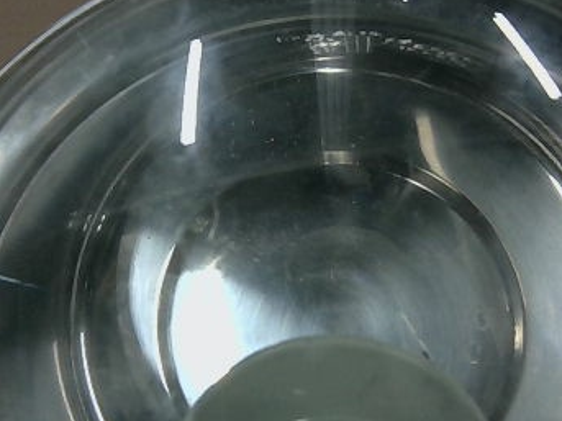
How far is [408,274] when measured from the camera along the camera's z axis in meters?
0.277

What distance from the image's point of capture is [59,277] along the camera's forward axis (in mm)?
251

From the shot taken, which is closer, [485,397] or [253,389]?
[253,389]

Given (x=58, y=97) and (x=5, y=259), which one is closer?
(x=58, y=97)

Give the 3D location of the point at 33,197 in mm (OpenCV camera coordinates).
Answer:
(-68, -4, 211)

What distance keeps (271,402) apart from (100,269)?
136 millimetres

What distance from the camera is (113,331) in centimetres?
27.4

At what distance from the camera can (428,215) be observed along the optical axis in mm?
271

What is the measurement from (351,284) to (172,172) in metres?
0.077

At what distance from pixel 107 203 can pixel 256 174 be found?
0.053 m

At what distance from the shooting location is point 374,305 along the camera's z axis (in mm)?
280

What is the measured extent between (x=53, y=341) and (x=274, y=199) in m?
0.090

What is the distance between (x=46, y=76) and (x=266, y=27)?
56 mm

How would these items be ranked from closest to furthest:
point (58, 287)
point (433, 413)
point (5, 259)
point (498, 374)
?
point (433, 413) → point (5, 259) → point (58, 287) → point (498, 374)

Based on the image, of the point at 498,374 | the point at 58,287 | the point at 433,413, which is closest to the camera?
the point at 433,413

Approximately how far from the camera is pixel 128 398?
27.7 centimetres

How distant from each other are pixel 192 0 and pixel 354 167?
0.342 feet

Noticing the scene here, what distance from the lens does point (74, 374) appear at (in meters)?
0.263

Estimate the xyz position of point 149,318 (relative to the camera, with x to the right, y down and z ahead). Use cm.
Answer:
(-4.8, 4.0, 28.1)

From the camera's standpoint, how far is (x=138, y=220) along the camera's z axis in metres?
0.268

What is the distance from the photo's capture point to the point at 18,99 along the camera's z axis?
0.189m

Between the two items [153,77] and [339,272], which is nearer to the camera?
[153,77]

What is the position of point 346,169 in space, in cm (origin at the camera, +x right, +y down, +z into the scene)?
(2.3, -1.5, 27.0)
